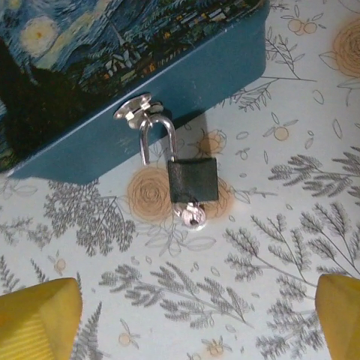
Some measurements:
From the camera's viewpoint, the farther of pixel (48,274) and the flowered table at pixel (343,188) is pixel (48,274).
distance from the blue tin at pixel (66,67) to the flowered table at pixel (343,188) is roughly 17.5 cm
Pixel (252,272) appears at a camera distance of 18.7 cm.
A straight line from pixel (36,300) to pixel (48,274) would be 17.1 cm long.
